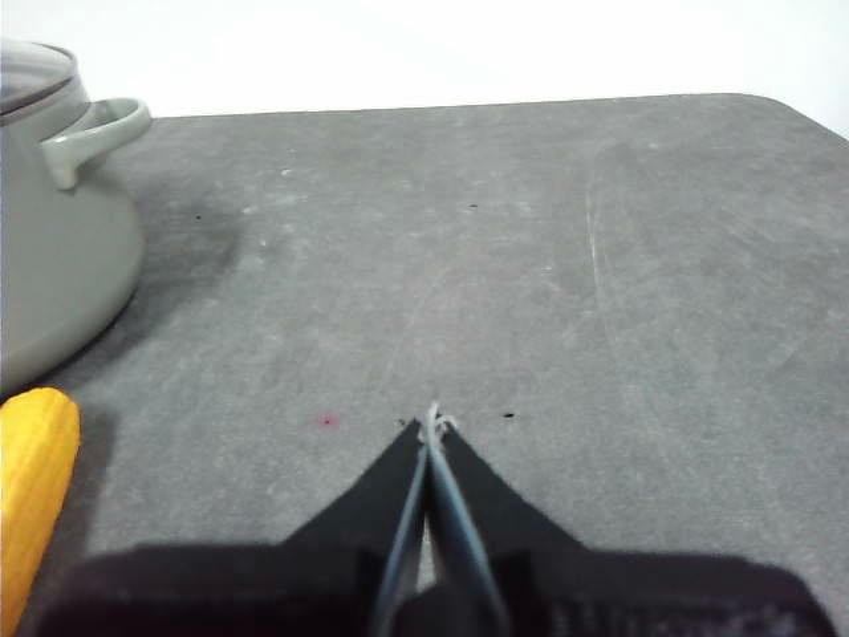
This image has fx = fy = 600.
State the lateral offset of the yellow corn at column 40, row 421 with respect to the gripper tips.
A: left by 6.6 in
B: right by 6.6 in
A

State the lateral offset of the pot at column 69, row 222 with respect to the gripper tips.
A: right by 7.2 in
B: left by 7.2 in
B

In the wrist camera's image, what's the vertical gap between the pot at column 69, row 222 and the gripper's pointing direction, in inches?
up by 0.3 in

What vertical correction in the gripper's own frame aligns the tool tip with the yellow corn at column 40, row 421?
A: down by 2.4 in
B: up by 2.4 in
A

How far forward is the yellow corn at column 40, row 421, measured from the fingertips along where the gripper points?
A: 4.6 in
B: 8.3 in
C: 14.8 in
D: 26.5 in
A

